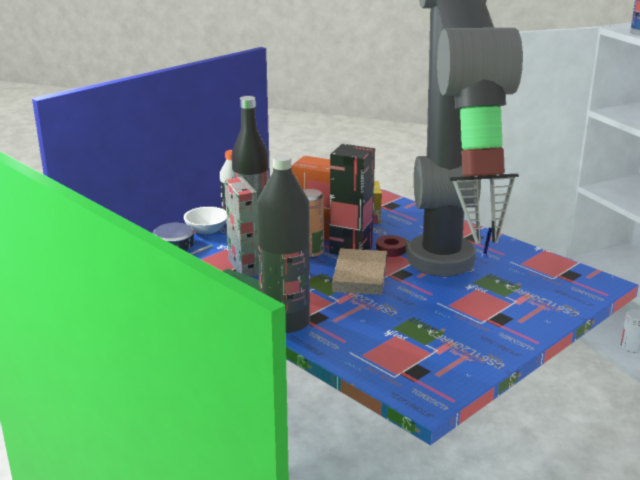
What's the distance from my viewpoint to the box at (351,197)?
Close to 1.73 m.
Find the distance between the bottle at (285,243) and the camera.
About 1.45 m.
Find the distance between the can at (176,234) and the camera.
It's 1.80 m away.
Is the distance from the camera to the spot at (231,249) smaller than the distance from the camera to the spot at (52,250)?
No.
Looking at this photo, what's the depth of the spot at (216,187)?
2.31 m or so.
